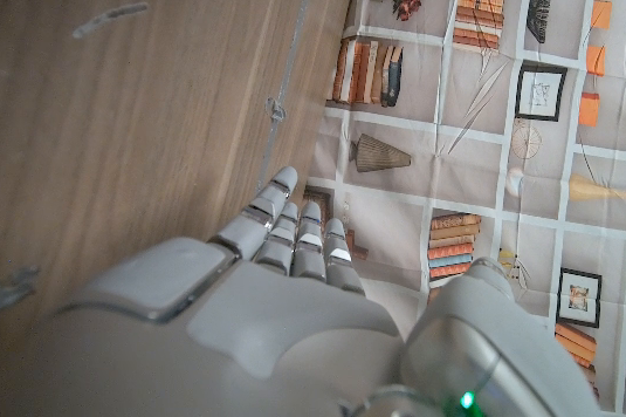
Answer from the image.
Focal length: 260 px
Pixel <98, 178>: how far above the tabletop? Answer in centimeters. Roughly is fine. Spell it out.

Zero centimetres.

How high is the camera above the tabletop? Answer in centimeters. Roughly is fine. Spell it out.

Eleven centimetres.

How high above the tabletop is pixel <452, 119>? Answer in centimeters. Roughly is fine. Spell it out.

Twenty-eight centimetres.

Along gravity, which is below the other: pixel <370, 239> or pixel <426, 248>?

Pixel <370, 239>.

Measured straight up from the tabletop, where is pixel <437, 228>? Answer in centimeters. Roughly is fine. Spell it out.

Thirty-one centimetres.

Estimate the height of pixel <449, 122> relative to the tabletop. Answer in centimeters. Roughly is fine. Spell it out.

Twenty-eight centimetres.

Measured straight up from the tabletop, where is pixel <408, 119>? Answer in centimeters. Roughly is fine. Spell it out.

Nineteen centimetres.

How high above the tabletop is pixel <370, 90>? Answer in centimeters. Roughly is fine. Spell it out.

Nine centimetres.

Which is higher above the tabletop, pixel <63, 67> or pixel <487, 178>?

Pixel <487, 178>.

